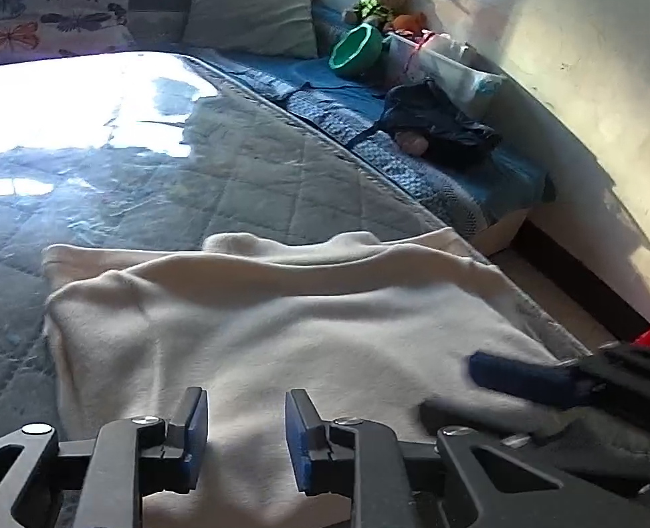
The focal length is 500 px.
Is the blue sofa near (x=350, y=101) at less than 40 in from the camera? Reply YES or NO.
NO
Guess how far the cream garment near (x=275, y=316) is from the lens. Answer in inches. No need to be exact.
Roughly 9 in
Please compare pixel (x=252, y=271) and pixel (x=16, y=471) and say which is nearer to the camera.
Pixel (x=16, y=471)
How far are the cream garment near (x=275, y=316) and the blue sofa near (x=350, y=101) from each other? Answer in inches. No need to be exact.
Roughly 62 in
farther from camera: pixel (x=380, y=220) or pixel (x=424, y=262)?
Pixel (x=380, y=220)
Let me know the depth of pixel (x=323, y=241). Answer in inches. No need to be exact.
Roughly 13 in
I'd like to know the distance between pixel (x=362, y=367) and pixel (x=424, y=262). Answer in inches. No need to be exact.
Roughly 4 in
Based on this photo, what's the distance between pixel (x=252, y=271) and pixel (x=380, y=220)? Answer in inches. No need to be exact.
Roughly 7 in
